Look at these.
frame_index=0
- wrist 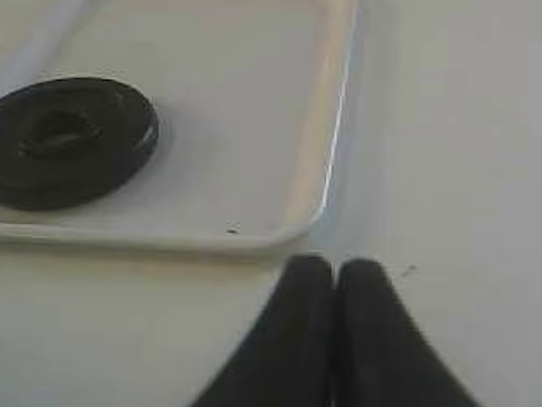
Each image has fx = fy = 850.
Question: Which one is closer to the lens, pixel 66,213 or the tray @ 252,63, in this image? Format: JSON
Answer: {"result": "pixel 66,213"}

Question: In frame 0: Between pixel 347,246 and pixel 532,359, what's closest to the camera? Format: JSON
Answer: {"result": "pixel 532,359"}

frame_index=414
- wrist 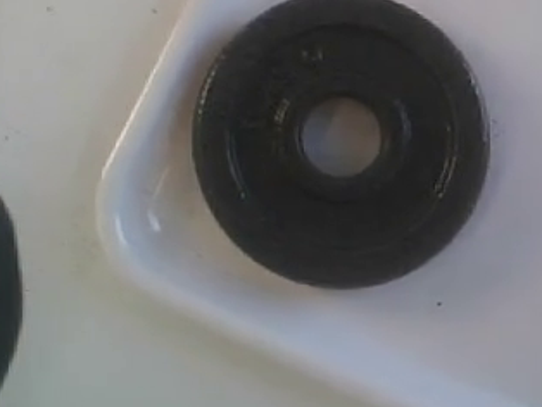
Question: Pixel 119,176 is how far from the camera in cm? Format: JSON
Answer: {"result_cm": 26.7}

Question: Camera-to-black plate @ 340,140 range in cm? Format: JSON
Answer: {"result_cm": 26.9}

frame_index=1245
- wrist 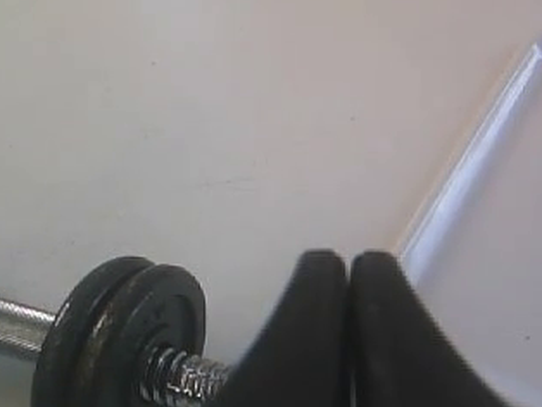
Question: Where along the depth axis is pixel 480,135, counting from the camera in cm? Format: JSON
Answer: {"result_cm": 50.1}

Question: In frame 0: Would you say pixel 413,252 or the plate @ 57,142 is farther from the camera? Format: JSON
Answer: {"result": "plate @ 57,142"}

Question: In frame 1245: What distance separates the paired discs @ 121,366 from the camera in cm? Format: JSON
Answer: {"result_cm": 37.5}

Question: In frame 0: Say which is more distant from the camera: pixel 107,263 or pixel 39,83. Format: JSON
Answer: {"result": "pixel 39,83"}

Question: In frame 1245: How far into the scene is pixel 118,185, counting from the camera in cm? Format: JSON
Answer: {"result_cm": 53.1}

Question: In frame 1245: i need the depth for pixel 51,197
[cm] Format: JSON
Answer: {"result_cm": 53.4}

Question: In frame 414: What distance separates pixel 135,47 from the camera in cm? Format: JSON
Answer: {"result_cm": 27.4}

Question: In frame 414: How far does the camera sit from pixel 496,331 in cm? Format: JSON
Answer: {"result_cm": 26.6}

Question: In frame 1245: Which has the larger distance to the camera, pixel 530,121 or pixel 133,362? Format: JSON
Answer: {"result": "pixel 530,121"}

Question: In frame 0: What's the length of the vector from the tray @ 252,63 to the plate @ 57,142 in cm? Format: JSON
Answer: {"result_cm": 12.2}

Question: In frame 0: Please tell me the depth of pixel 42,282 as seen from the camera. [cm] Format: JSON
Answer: {"result_cm": 36.2}

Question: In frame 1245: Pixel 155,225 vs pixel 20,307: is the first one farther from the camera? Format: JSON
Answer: {"result": true}

